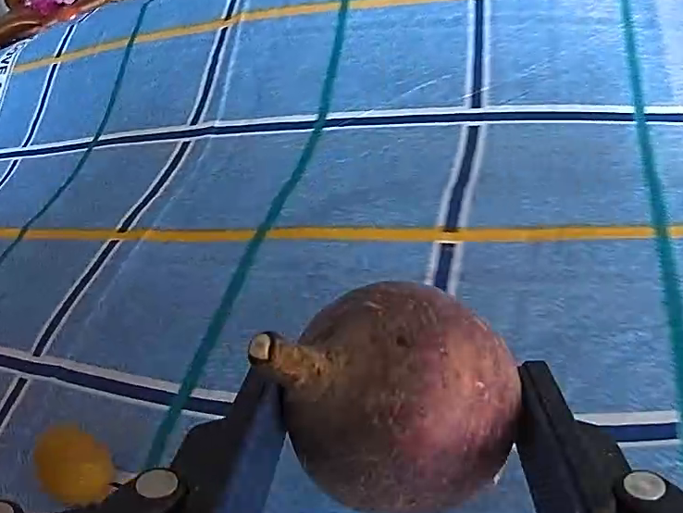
Measured side to side, is the fruit at x=401, y=390 larger than 0.02m? Reply YES or NO.
YES
